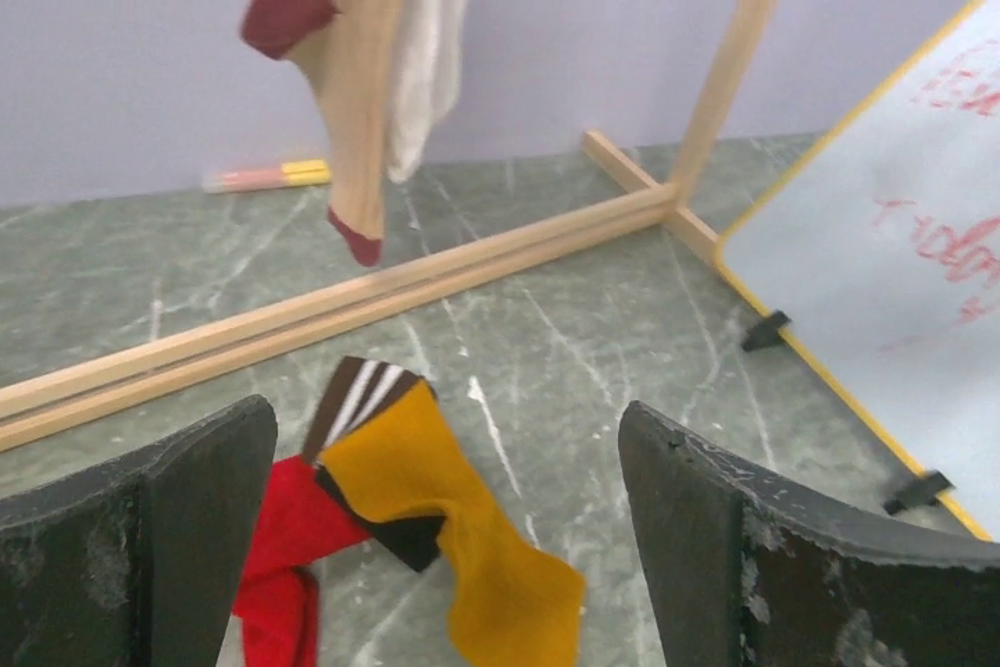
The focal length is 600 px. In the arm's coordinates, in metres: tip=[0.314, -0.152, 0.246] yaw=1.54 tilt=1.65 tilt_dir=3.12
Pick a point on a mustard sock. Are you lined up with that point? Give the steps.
Mustard sock: at (465, 514)
Where the gripper would land if lowered vertically: below the picture
Gap right in the picture ≈ 0.026 m
Gap up in the picture ≈ 0.067 m
Picture right, in the arm's axes = (cos(yaw), sin(yaw)) = (cos(1.54), sin(1.54)) = (0.031, 1.000)
Picture up, in the arm's axes = (-sin(yaw), cos(yaw)) = (-1.000, 0.031)
Move = gap right × picture right + gap up × picture up = 0.026 × (0.031, 1.000) + 0.067 × (-1.000, 0.031) = (-0.066, 0.028) m
Goal = tip + move = (0.314, -0.152) + (-0.066, 0.028) = (0.248, -0.124) m
Distance to move = √((-0.066)² + 0.028²) = 0.072 m
Lined up (within 0.02 m)? 0.072 ≥ 0.02, so no
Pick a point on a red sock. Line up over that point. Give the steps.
Red sock: at (285, 542)
Where the gripper would land if lowered vertically: below the picture
Gap right in the picture ≈ -0.072 m
Gap up in the picture ≈ 0.056 m
Picture right, in the arm's axes = (cos(yaw), sin(yaw)) = (cos(1.54), sin(1.54)) = (0.031, 1.000)
Picture up, in the arm's axes = (-sin(yaw), cos(yaw)) = (-1.000, 0.031)
Move = gap right × picture right + gap up × picture up = -0.072 × (0.031, 1.000) + 0.056 × (-1.000, 0.031) = (-0.058, -0.070) m
Goal = tip + move = (0.314, -0.152) + (-0.058, -0.070) = (0.256, -0.222) m
Distance to move = √((-0.058)² + (-0.070)²) = 0.091 m
Lined up already (within 0.02 m)? 0.091 ≥ 0.02, so no
